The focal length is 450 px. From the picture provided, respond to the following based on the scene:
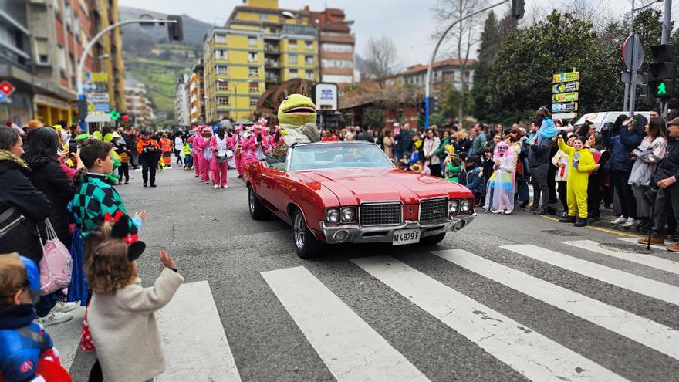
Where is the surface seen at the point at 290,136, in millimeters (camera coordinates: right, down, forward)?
(-1172, -1292, 10836)

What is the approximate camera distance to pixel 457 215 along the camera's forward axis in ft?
18.5

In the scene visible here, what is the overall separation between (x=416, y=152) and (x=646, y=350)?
11.8 m

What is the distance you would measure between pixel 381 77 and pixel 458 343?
67952 millimetres

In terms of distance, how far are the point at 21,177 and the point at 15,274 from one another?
190 cm

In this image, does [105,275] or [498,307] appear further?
[498,307]

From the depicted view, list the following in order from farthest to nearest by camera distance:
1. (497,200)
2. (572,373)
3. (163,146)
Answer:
(163,146), (497,200), (572,373)

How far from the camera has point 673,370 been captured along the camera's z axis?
307cm

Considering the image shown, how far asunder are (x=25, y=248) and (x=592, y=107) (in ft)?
59.1

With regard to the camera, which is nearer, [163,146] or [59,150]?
[59,150]

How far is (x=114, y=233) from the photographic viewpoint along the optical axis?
261cm

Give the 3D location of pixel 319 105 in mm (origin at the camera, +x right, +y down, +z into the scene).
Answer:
(-1152, -5017, 26531)

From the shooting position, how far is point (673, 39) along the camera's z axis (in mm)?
14875

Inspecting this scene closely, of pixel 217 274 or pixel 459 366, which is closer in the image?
pixel 459 366

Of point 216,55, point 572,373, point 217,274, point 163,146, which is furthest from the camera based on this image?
point 216,55

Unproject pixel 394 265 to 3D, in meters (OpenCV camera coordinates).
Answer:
(0.67, 0.91, 5.54)

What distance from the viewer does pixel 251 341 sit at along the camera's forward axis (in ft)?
11.9

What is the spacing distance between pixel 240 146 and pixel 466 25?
27335 mm

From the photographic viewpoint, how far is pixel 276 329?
3.82 m

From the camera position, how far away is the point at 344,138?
66.3 ft

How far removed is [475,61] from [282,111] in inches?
1556

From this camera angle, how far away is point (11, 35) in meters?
28.7

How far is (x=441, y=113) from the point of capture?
50125mm
